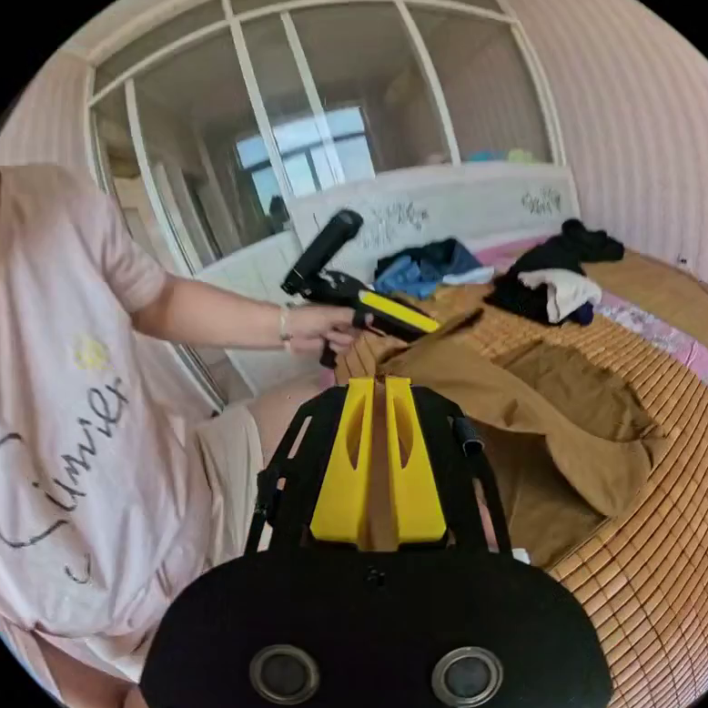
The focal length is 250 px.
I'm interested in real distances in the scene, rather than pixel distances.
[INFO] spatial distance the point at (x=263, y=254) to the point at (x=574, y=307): 1372 millimetres
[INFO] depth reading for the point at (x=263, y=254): 1276 millimetres
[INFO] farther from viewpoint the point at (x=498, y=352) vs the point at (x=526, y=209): The point at (x=526, y=209)
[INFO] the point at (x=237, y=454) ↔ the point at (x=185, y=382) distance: 1274 millimetres
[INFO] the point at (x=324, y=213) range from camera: 1120 millimetres
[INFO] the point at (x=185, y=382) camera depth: 1362 millimetres
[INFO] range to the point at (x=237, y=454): 390 millimetres
